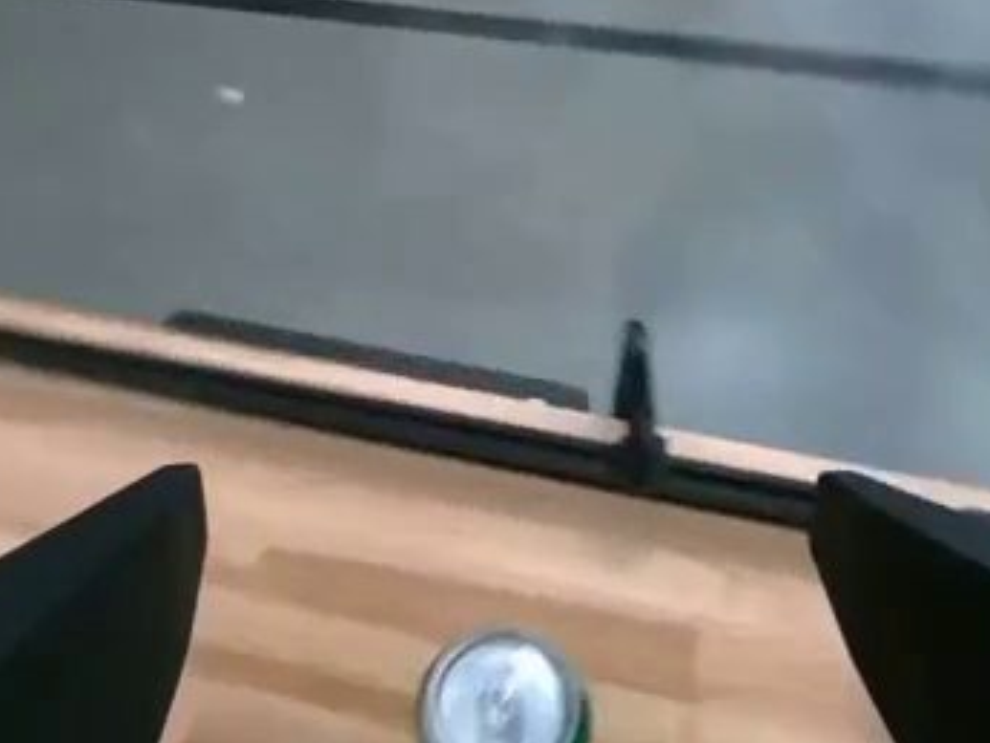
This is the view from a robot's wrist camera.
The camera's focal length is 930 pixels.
Does the hand have to go higher or lower in its camera image to point at the green can at (503, 710)?

Down

By how much should the gripper move forward to bring its tips level with the green can at (503, 710)?

~16.5 centimeters

